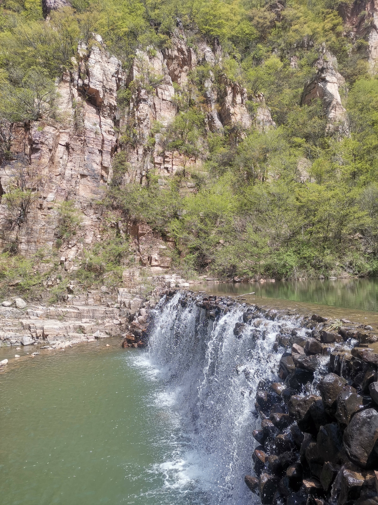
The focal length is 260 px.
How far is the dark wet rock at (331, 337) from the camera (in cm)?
366.6
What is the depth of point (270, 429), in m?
3.389
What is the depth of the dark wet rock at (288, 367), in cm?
372.9
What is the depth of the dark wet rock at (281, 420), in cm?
327.3
